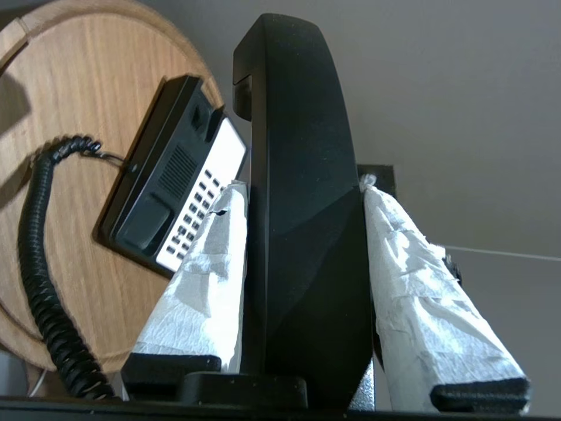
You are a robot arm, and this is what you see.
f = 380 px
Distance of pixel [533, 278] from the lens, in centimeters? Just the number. 86.5
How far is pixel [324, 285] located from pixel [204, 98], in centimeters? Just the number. 38.6
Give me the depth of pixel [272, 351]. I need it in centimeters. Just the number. 8.7
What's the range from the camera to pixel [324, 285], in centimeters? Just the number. 9.6
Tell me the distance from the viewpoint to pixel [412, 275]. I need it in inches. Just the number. 3.2
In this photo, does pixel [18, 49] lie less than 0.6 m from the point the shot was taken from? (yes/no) yes
